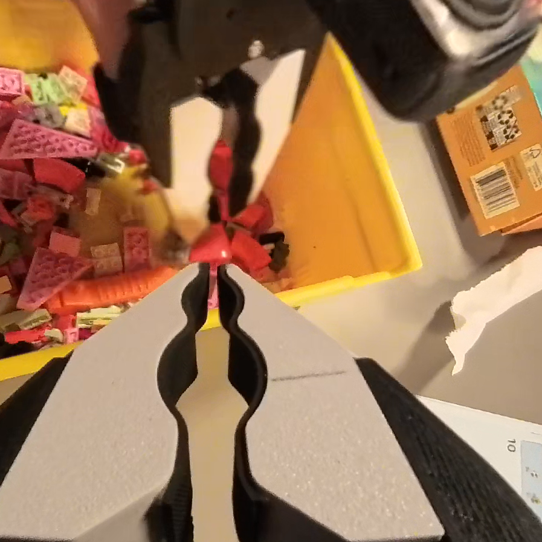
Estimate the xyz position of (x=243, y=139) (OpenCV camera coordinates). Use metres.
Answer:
(-0.017, -0.062, 0.241)

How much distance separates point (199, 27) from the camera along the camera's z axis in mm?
162

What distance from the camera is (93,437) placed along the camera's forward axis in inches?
2.92

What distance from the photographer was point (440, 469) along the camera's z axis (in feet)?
0.246

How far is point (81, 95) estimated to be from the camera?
0.302 metres

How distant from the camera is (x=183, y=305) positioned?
0.111 metres

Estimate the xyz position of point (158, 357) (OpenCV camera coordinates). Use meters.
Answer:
(-0.023, 0.018, 0.093)

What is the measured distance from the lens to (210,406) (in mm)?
275

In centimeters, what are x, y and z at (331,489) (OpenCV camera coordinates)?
(0.8, 3.2, 7.0)

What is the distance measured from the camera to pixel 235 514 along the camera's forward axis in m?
0.250

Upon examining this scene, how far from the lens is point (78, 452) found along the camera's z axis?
71mm

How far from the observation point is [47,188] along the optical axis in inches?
10.85
